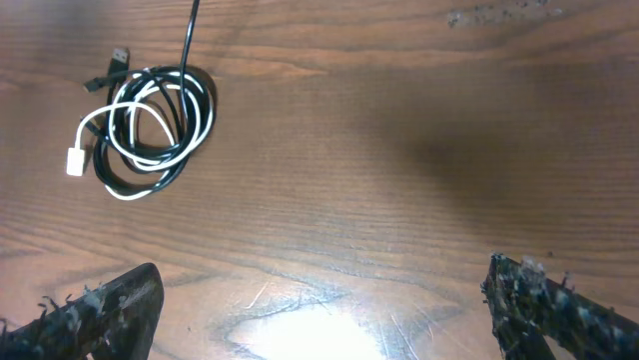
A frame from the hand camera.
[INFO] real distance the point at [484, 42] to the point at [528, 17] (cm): 3.6
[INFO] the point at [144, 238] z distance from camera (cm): 29.5
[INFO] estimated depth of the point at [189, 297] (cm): 27.3
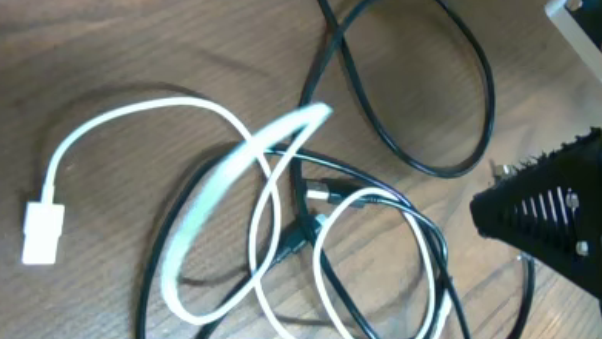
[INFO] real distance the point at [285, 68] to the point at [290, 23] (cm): 2.8
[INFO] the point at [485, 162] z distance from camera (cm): 33.5
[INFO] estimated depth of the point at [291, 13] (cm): 30.1
